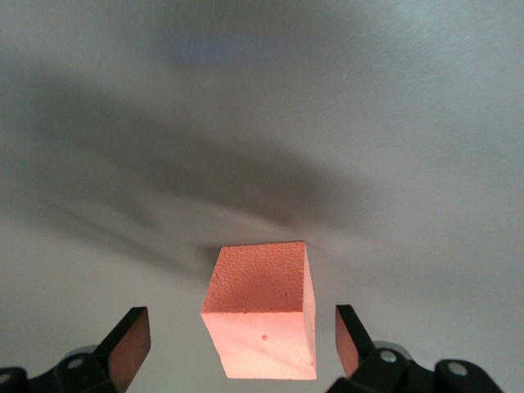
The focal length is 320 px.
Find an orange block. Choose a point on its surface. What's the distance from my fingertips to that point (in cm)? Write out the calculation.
Where the fingertips would meet: pixel (243, 313), depth ≈ 16.4 cm
Orange block: pixel (257, 313), depth ≈ 17.1 cm
Forward = object depth - fingertip depth = 17.1 - 16.4 = 0.7 cm
Right of the fingertips ≈ 0.7 cm
Down from the fingertips ≈ 0.3 cm
Distance = sqrt(forward^2 + right^2 + down^2) = sqrt(0.7^2 + 0.7^2 + 0.3^2) = 1.0 cm
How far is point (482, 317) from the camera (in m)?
0.218
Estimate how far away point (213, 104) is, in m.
0.172
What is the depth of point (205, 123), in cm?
17.8
